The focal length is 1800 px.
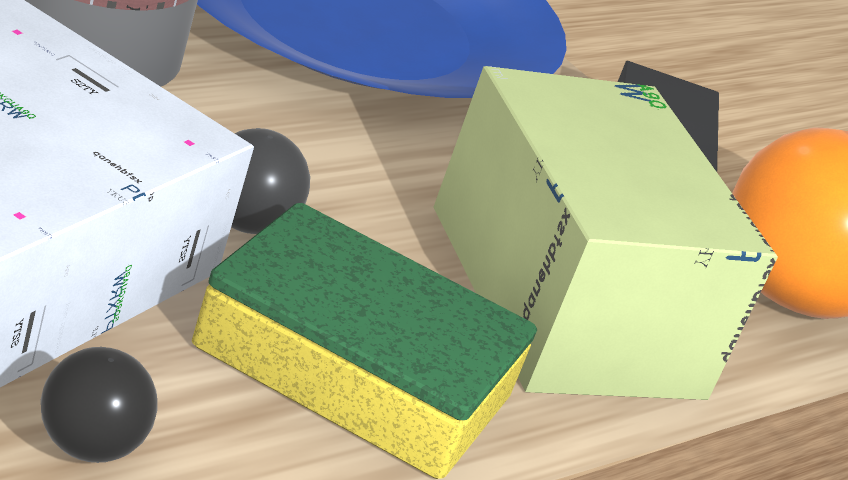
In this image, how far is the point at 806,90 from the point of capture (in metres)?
0.956

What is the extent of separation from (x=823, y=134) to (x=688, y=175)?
0.088 m

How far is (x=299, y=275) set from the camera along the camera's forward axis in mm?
611

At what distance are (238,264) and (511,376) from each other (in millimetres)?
102

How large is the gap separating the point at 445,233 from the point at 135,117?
0.157 m

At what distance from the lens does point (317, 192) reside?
0.721m

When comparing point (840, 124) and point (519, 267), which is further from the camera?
point (840, 124)

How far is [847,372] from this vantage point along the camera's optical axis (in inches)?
28.62

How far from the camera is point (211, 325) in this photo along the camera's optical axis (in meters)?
0.606

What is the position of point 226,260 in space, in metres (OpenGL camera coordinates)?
(-0.067, -0.007, -0.605)

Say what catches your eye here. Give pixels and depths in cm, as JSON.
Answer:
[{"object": "ball", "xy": [99, 404], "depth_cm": 53.1}]

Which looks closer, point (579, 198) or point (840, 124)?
point (579, 198)

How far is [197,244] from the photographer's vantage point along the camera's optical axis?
0.629m

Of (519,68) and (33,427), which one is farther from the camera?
(519,68)

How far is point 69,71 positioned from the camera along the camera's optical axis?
629 millimetres

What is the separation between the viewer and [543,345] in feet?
2.094

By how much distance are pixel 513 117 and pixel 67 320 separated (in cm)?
19.0

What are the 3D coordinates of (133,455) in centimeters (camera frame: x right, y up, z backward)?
(-9.1, -6.7, -56.1)
